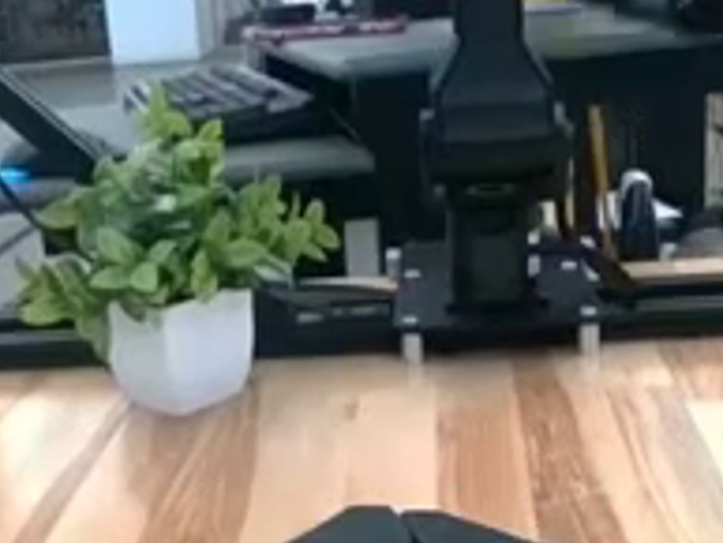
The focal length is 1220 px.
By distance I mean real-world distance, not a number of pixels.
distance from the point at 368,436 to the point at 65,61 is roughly 391 cm
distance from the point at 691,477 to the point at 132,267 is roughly 30 cm
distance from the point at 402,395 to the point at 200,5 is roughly 385 cm
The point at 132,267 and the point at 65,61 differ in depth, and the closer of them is the point at 132,267.
